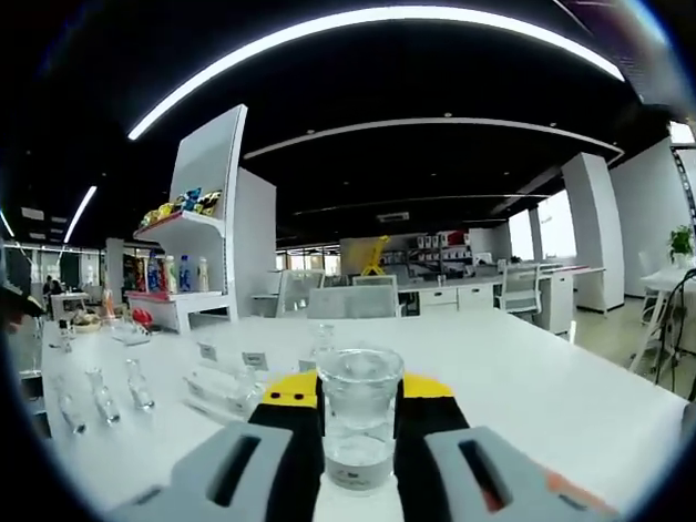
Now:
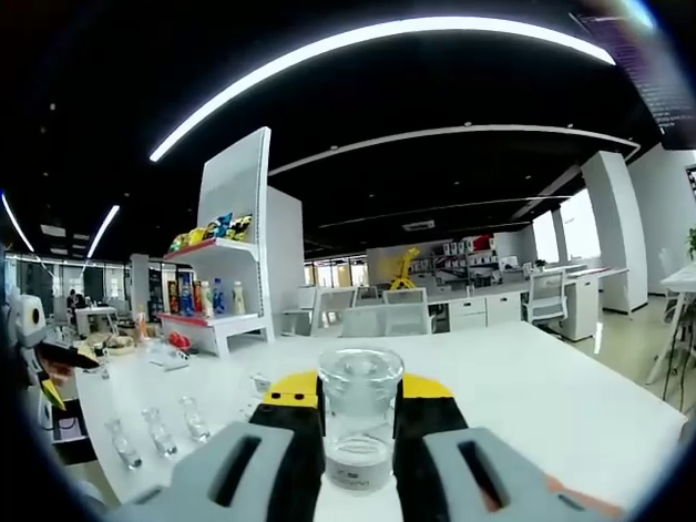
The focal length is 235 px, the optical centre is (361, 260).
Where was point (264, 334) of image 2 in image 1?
[228, 313]
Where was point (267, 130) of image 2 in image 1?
[244, 107]
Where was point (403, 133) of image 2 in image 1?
[382, 121]
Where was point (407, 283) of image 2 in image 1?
[377, 270]
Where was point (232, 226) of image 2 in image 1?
[200, 201]
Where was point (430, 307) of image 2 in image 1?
[400, 295]
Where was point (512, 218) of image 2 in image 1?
[488, 215]
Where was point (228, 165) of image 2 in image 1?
[202, 141]
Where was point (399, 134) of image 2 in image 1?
[378, 122]
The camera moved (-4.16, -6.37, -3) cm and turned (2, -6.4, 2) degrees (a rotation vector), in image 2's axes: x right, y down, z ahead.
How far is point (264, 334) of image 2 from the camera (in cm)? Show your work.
In image 1: (228, 313)
Lens distortion: too large to triangulate
Depth ~ 118.6 cm
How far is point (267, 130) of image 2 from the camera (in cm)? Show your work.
In image 1: (244, 107)
Lens distortion: too large to triangulate
Depth ~ 131.1 cm
